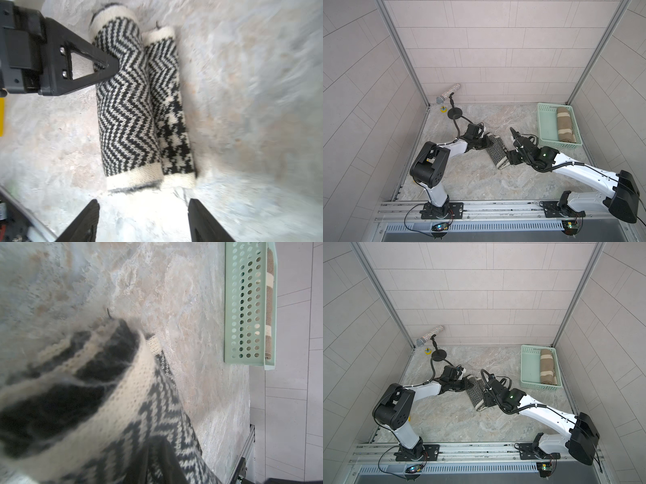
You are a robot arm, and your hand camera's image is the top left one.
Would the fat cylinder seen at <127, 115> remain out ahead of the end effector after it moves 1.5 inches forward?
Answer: Yes
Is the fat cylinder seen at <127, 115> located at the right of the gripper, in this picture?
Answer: No
